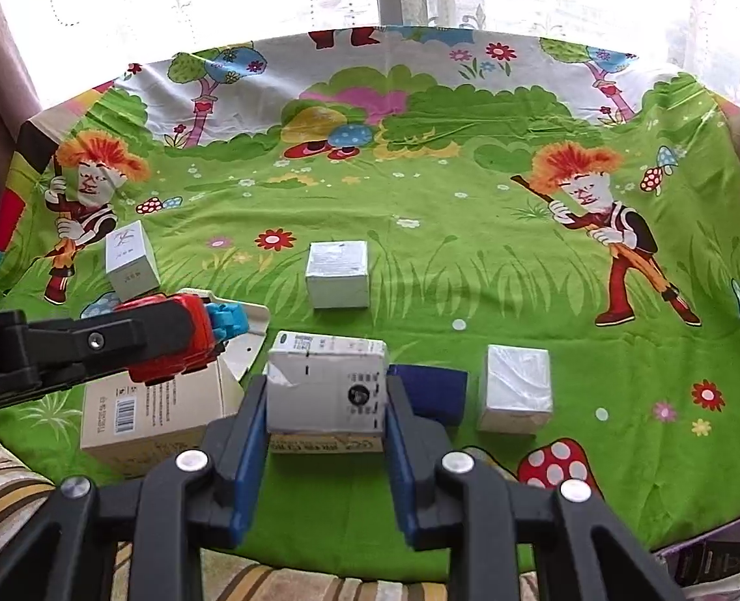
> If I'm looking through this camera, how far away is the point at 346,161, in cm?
46.4cm
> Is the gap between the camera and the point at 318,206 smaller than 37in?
yes
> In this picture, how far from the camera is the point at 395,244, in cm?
35.2cm
